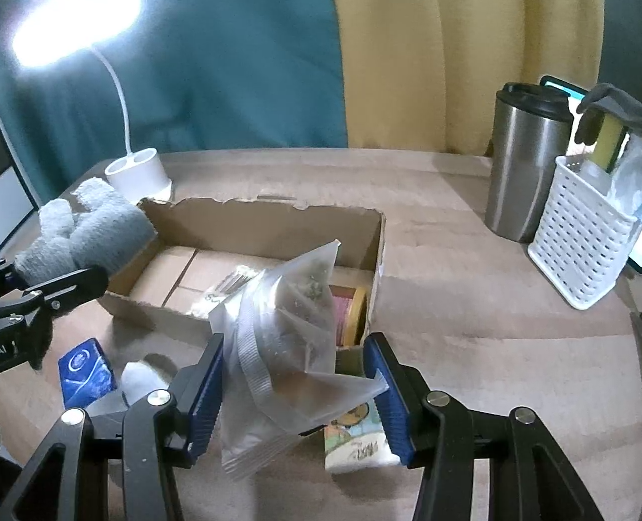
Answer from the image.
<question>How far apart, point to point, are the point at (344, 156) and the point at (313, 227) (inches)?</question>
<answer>Approx. 10.1 in.</answer>
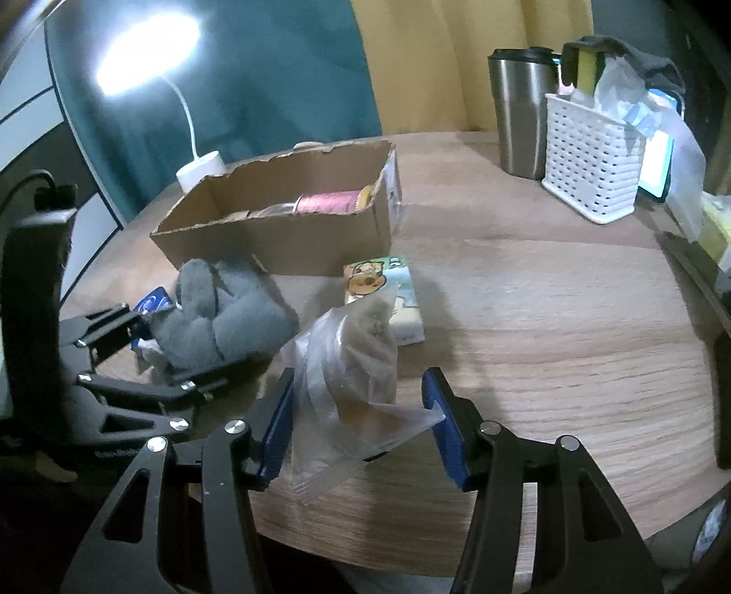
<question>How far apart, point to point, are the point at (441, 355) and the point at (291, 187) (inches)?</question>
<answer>Approx. 9.9 in.</answer>
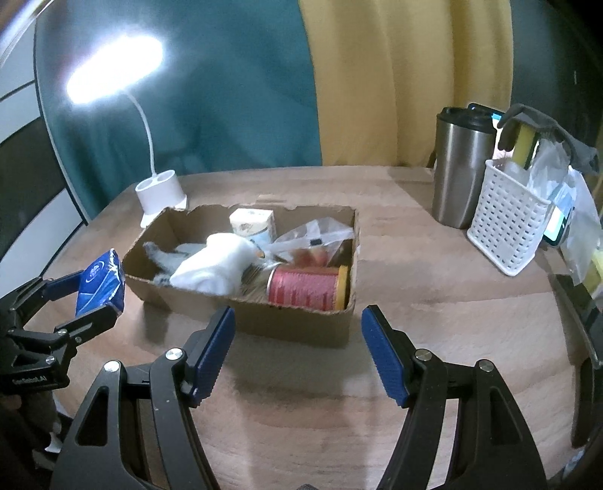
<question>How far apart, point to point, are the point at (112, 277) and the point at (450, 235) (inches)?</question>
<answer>Approx. 15.5 in.</answer>
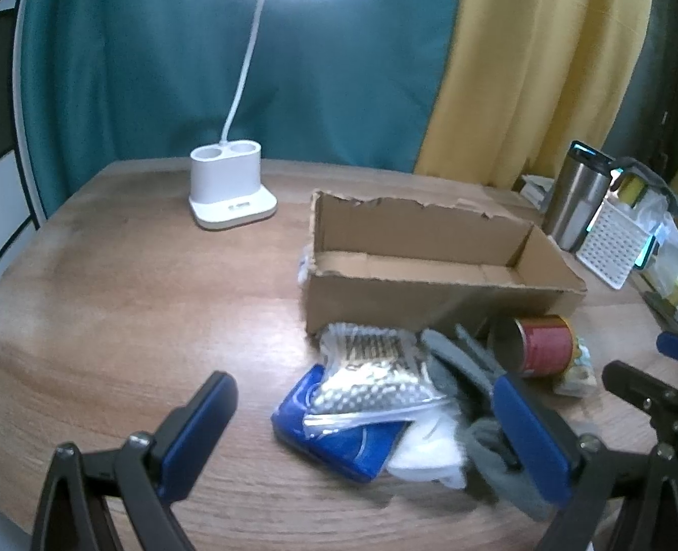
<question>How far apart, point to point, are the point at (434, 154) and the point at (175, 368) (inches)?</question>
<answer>Approx. 21.1 in.</answer>
